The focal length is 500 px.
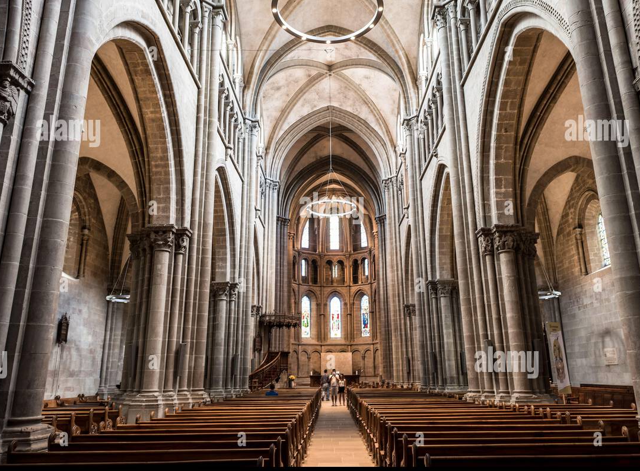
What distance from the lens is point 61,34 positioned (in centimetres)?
759

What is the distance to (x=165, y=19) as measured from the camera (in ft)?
41.8

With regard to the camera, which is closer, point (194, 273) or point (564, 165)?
point (194, 273)

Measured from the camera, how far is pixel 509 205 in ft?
46.2

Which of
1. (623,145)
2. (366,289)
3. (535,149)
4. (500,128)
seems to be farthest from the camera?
(366,289)

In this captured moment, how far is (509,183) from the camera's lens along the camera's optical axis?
14.1 meters

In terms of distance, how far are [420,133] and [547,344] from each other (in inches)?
433

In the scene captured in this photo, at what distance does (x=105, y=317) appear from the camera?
2224 cm

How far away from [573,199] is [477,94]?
897 centimetres

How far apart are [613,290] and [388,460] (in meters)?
14.5

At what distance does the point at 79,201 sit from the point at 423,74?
16051mm

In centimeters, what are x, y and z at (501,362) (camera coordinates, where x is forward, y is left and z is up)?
(1345, -490, -342)

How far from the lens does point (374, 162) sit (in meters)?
37.4

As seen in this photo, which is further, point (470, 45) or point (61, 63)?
point (470, 45)

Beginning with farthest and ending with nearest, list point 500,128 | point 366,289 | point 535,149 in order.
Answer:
1. point 366,289
2. point 535,149
3. point 500,128

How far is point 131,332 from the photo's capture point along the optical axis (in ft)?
43.4

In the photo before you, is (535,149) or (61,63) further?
(535,149)

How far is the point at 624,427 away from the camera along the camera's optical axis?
662cm

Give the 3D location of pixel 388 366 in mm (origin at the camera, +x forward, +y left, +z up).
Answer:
(37415, -5146, -9806)

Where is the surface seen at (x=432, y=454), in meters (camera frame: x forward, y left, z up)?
(5.33, -1.20, -2.34)

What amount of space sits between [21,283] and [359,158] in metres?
35.3

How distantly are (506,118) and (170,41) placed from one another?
9.18m

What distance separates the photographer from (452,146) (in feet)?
54.4
